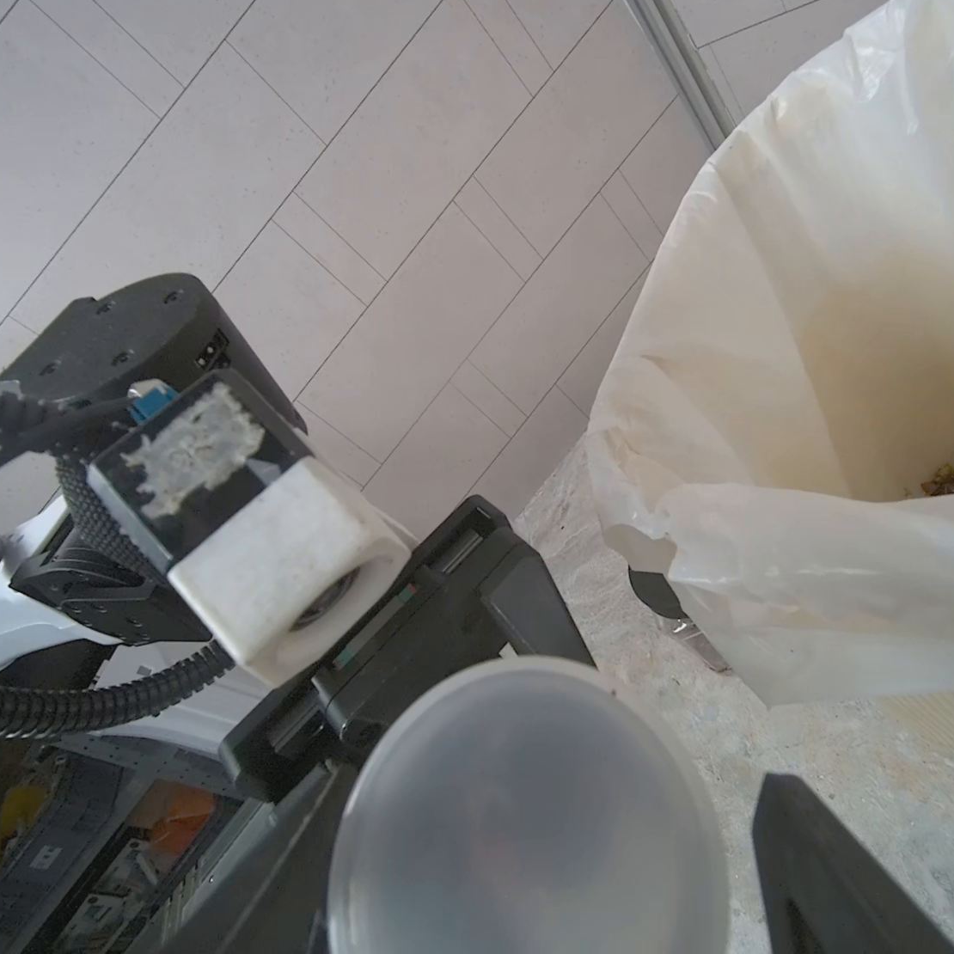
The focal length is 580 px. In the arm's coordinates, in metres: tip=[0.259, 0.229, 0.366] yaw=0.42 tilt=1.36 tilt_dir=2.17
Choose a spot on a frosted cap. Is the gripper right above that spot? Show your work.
Frosted cap: at (486, 855)
Spot straight below the gripper: (558, 800)
Gap right in the picture ≈ -0.001 m
Gap up in the picture ≈ -0.010 m
Picture right, in the arm's axes = (cos(yaw), sin(yaw)) = (cos(0.42), sin(0.42)) = (0.913, 0.408)
Picture up, in the arm's axes = (-sin(yaw), cos(yaw)) = (-0.408, 0.913)
Move = gap right × picture right + gap up × picture up = -0.001 × (0.913, 0.408) + (-0.010) × (-0.408, 0.913) = (0.003, -0.010) m
Target = tip + move = (0.259, 0.229) + (0.003, -0.010) = (0.262, 0.219) m
Distance to move = √(0.003² + (-0.010)²) = 0.010 m
Lined up (within 0.02 m)? 0.010 < 0.02, so yes
